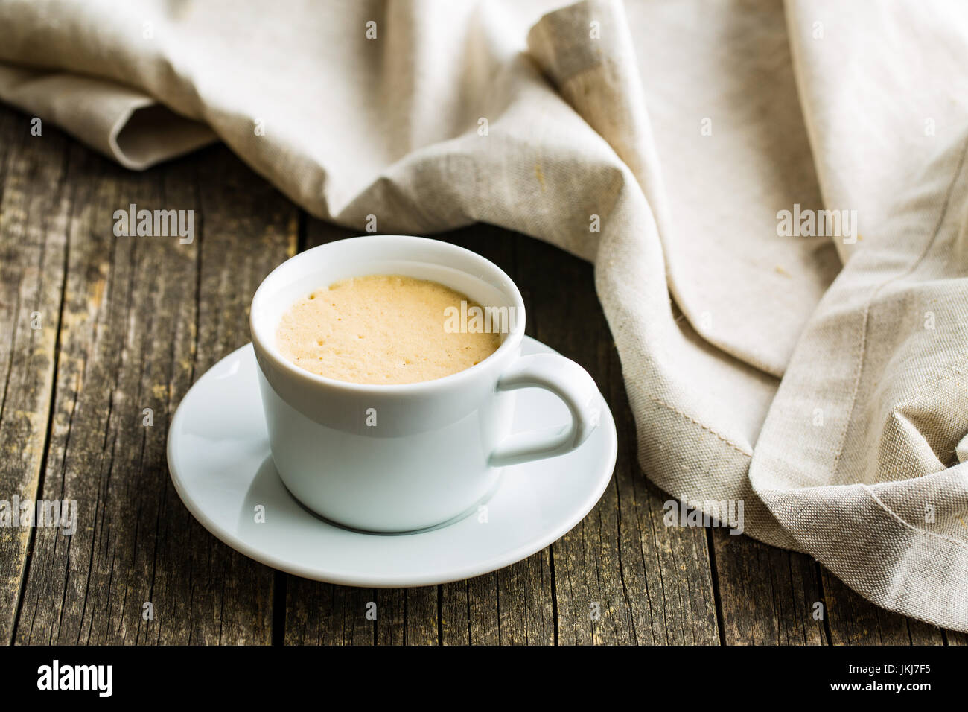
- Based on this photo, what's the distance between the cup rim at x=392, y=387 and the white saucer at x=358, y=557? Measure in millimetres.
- 56 mm
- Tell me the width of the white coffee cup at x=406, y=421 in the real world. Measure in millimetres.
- 89 mm
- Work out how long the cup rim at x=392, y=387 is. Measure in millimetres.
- 81 mm
